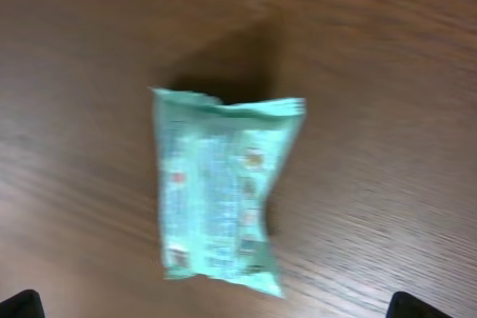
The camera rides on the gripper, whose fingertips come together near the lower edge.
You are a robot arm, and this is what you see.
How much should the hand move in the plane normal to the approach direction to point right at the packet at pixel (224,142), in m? right 0.01 / up 0.02
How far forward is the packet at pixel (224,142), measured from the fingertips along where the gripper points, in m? 0.09
